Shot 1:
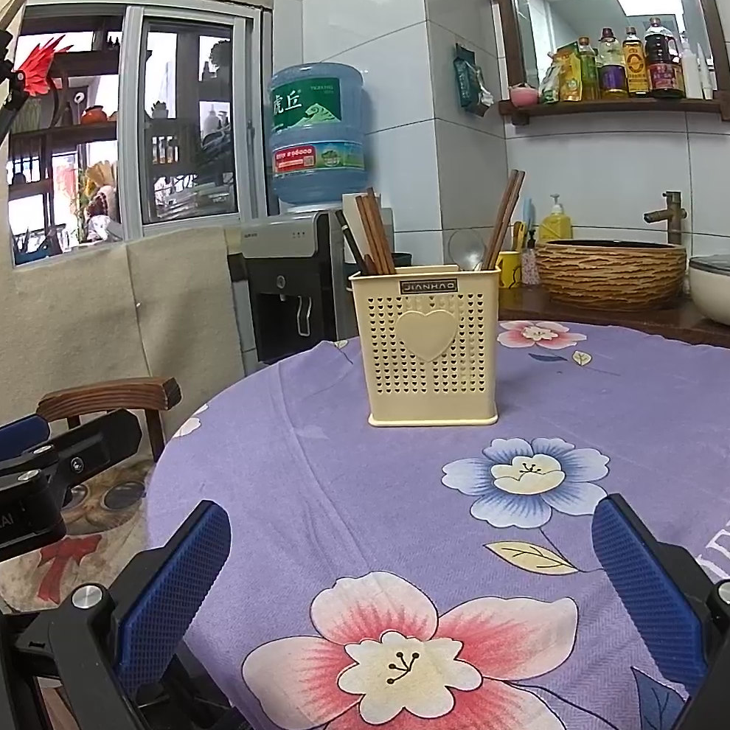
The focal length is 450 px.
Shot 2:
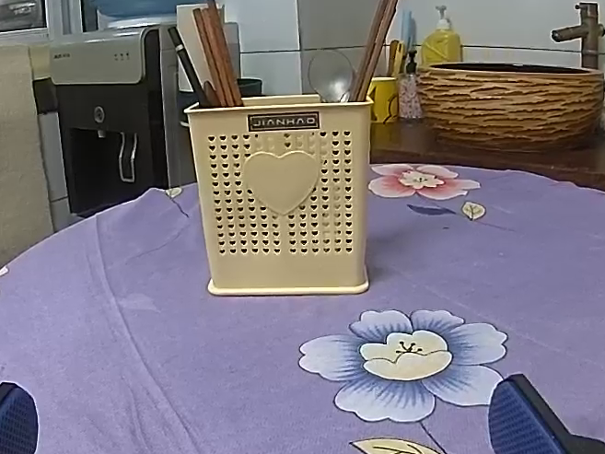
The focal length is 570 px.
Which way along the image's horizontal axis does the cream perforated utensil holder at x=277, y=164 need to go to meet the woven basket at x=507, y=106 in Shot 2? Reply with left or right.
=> right
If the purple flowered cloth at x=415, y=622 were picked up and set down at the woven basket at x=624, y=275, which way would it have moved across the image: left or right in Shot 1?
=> right
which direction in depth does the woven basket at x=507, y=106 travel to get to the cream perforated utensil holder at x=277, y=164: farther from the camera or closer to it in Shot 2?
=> closer
